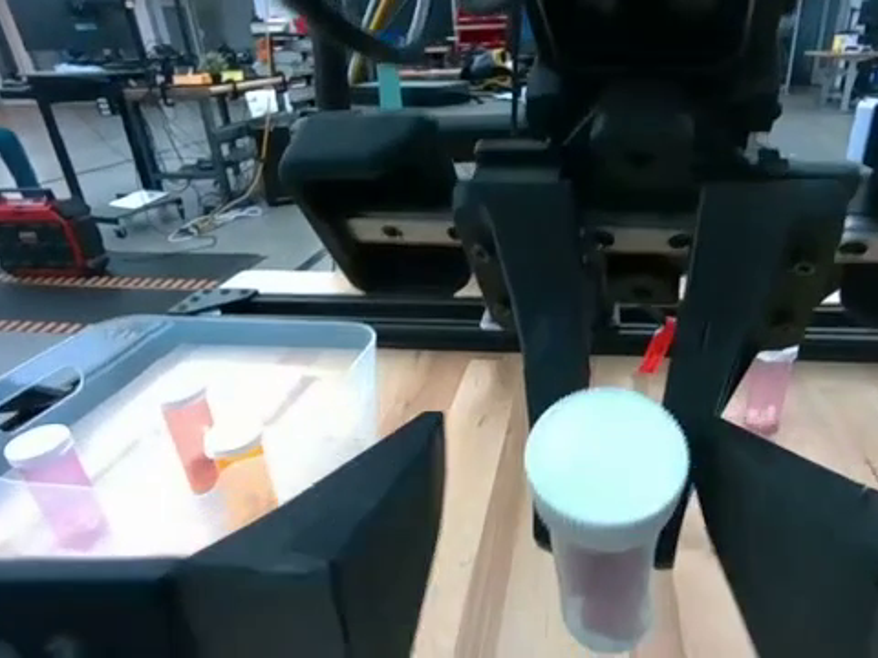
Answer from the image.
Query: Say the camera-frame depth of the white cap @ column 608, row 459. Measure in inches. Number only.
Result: 3.7
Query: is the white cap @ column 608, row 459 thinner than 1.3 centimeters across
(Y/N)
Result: N
